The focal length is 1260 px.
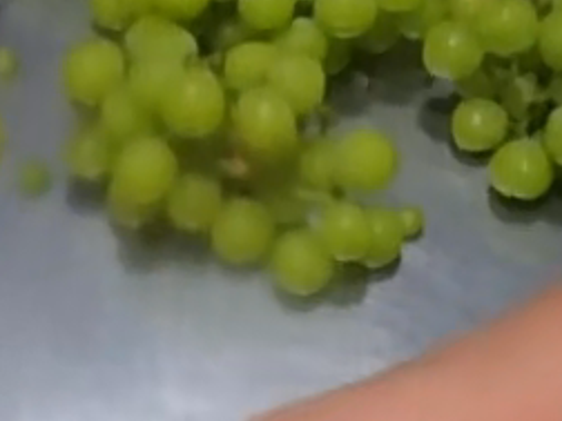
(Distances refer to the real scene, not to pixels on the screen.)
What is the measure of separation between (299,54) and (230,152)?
2.05 inches

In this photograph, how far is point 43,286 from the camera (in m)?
0.559

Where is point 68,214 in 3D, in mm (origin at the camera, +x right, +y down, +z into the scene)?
(-99, 2, 581)

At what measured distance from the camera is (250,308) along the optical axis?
1.790 ft

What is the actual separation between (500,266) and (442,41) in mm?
105

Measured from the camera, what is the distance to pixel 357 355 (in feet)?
1.747

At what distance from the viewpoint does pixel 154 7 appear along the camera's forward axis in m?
0.575

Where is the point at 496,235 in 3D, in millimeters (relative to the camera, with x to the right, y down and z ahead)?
(95, 11, 571)

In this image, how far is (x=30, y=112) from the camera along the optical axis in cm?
60.2

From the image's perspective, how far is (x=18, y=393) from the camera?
52.4cm

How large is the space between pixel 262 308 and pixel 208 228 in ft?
0.137

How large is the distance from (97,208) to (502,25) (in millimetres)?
200

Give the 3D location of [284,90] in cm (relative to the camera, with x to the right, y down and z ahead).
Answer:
(0.1, -5.0, 52.1)

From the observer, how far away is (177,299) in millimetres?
547

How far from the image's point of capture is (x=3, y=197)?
0.592 m

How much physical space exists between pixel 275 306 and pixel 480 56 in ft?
0.483

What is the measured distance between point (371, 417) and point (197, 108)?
18.6cm

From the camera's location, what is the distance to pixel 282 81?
52.2 cm
